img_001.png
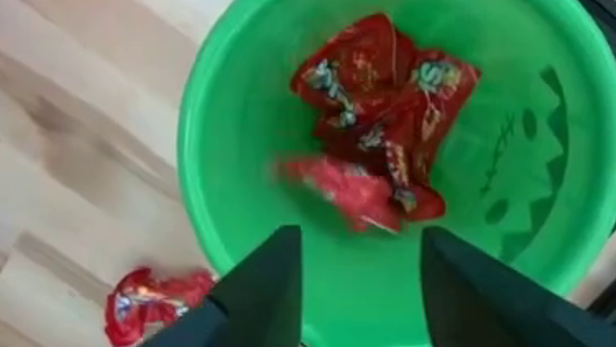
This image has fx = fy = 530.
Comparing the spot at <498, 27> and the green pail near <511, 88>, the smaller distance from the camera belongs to the spot at <498, 27>.
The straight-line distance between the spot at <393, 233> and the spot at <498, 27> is 4.9 inches.
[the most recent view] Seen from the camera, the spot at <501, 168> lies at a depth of 10.8 inches.
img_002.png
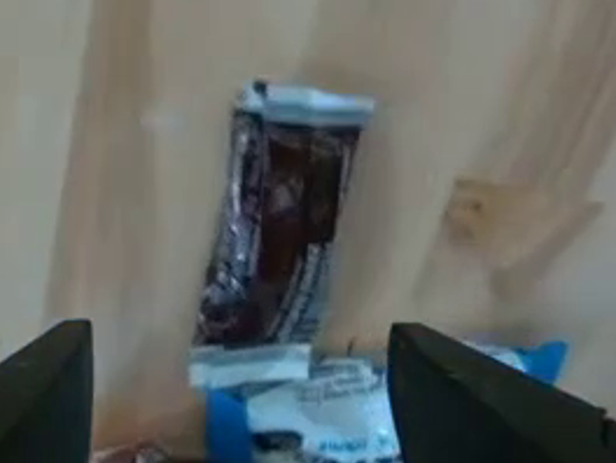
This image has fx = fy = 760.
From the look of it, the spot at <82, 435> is 3.7 inches from the camera.
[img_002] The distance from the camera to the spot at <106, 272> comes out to 7.0 inches.
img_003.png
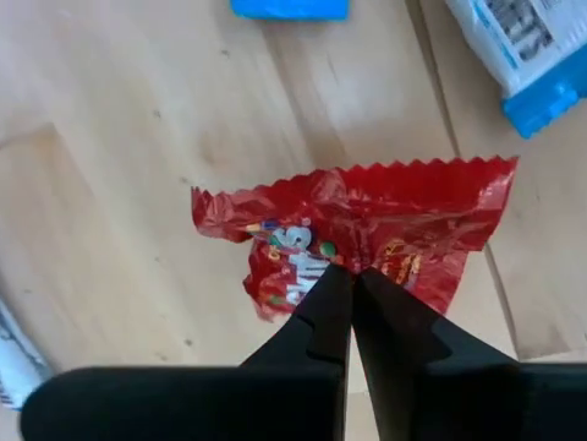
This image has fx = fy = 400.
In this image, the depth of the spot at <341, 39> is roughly 4.7 inches.
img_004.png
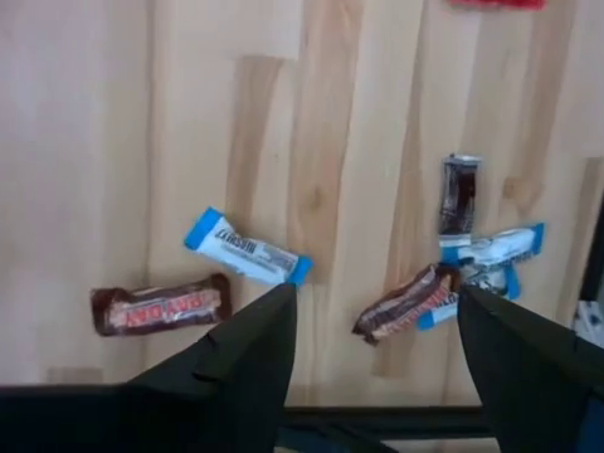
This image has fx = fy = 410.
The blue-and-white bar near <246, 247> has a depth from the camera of 11.8 inches.
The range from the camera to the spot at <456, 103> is 12.1 inches.
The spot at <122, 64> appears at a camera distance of 11.3 inches.
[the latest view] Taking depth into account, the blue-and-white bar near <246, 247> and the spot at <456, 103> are 7.7 inches apart.
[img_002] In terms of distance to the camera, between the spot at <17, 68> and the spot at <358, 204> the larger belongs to the spot at <358, 204>.
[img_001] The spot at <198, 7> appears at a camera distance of 12.8 inches.
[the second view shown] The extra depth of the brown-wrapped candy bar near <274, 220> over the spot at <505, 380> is 3.1 inches.
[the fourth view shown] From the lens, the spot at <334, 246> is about 12.8 inches away.
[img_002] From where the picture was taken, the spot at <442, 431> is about 3.7 inches away.
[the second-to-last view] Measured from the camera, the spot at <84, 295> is 7.0 inches away.
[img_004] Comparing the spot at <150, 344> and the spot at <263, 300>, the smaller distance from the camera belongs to the spot at <263, 300>.
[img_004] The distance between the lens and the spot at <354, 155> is 12.2 inches.
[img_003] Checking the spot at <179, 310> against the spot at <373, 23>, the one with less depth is the spot at <373, 23>.
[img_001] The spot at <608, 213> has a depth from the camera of 7.7 inches.
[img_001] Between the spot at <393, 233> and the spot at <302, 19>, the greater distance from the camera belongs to the spot at <393, 233>.
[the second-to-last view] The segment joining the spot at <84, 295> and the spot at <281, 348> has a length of 5.7 inches.
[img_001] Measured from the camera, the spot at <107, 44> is 13.2 inches away.
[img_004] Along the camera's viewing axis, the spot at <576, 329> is 13.8 inches out.
